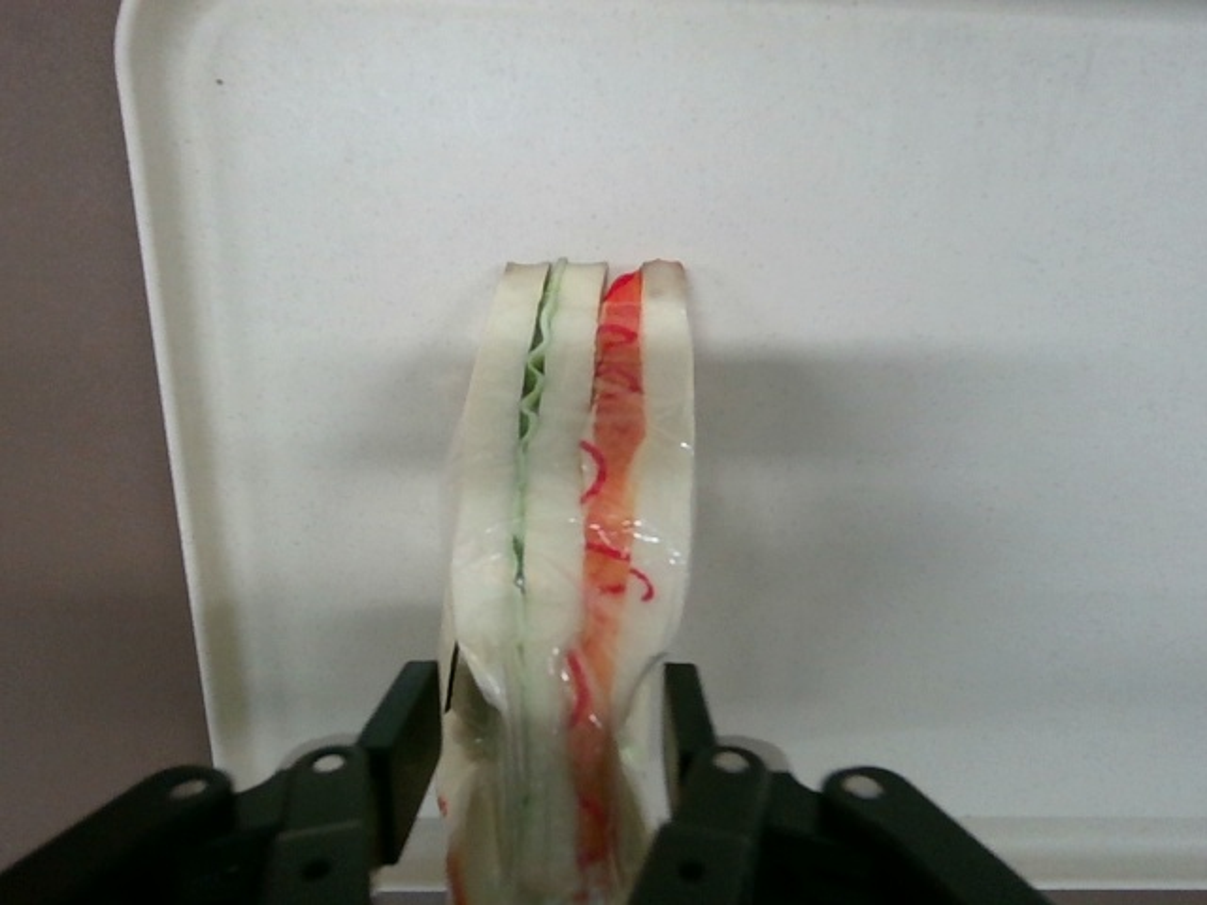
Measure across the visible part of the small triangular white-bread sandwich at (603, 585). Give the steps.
True size ~ 4.7 cm
Endpoints: (448, 575), (687, 591)
Size in pixels = sqrt((687 - 448)**2 + (591 - 575)**2) = 240 px
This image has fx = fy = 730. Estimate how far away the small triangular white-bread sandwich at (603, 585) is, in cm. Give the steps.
Depth = focal length * true size / size in pixels = 730 * 4.7 / 240 = 14.3 cm
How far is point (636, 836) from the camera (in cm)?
13.5
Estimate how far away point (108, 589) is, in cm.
21.6
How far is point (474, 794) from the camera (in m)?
0.136
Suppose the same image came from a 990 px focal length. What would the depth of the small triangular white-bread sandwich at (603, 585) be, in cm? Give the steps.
Depth = focal length * true size / size in pixels = 990 * 4.7 / 240 = 19.4 cm
